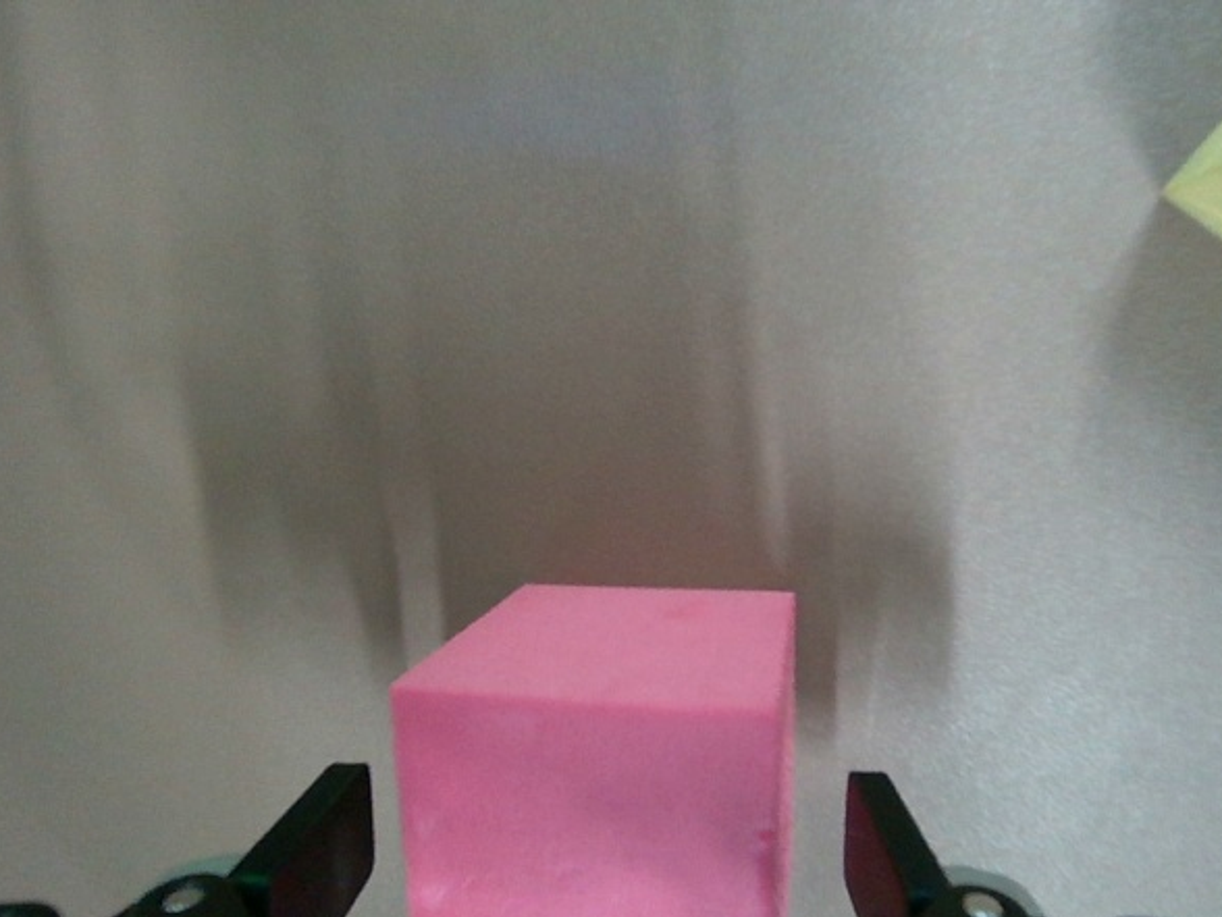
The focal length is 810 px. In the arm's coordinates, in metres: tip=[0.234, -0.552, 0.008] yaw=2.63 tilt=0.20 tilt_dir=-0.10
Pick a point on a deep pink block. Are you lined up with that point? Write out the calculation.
Deep pink block: at (597, 737)
Where the gripper would land: (610, 812)
Error right in the picture ≈ 0.011 m
Error up in the picture ≈ 0.039 m
Picture right, in the arm's axes = (cos(yaw), sin(yaw)) = (cos(2.63), sin(2.63)) = (-0.872, 0.490)
Picture up, in the arm's axes = (-sin(yaw), cos(yaw)) = (-0.490, -0.872)
Move = error right × picture right + error up × picture up = 0.011 × (-0.872, 0.490) + 0.039 × (-0.490, -0.872) = (-0.029, -0.029) m
Target = tip + move = (0.234, -0.552) + (-0.029, -0.029) = (0.205, -0.581) m
Length of the move = √((-0.029)² + (-0.029)²) = 0.041 m
Lined up (within 0.02 m)? 0.041 ≥ 0.02, so no
